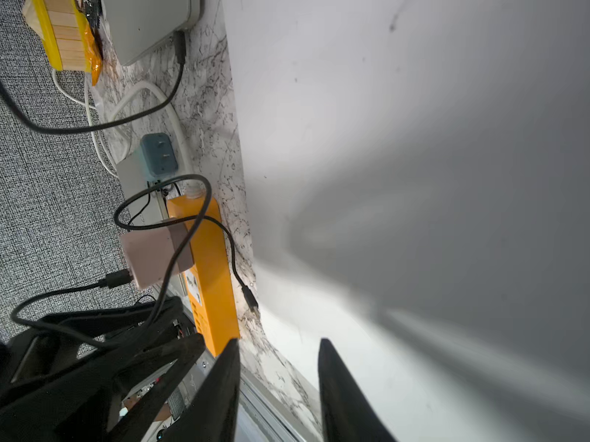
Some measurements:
> How far into the scene is the spot at (82, 108), counting from the camera? [millimetres] Number only.
643
> How far apart, point to point, are the spot at (336, 130) and the spot at (47, 32)? [millimetres] Number only.
584
> Is the separation between the spot at (336, 130) and the camera under 200 mm? Write 1 for yes and 0 for no.
1
> Checking: how far is the spot at (260, 416) from my camera right now? [millimetres] Number only.
293
> Which has the larger depth value, the spot at (46, 397) or the spot at (47, 32)?
spot at (47, 32)
> How far is it from the spot at (46, 397) over to the spot at (260, 416)? [millimetres] Number only.
246
> Tell me if the spot at (349, 104) is beyond 40 mm from the camera. Write 1 for yes and 0 for no.
1
